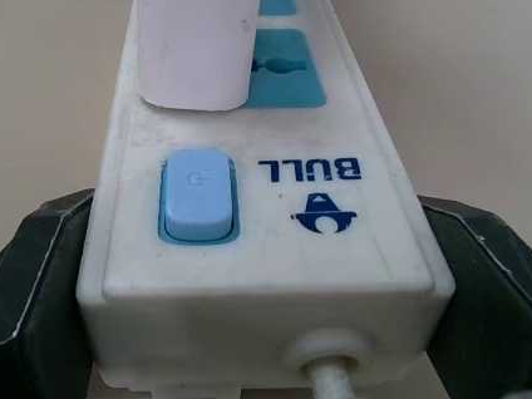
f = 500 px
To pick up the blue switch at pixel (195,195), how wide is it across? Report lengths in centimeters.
1.1cm
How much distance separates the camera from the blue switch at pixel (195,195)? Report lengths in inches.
3.0in
